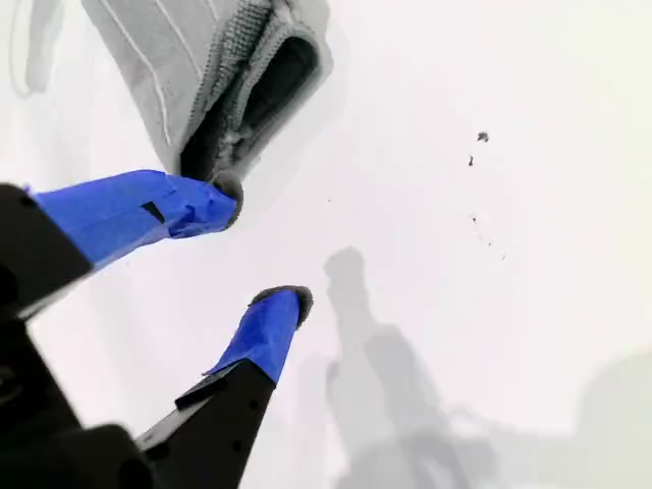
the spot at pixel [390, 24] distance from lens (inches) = 8
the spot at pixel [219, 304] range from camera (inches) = 10
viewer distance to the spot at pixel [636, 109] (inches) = 6
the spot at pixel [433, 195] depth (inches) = 7
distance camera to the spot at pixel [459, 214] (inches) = 7
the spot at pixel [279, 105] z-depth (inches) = 9
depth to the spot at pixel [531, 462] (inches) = 7
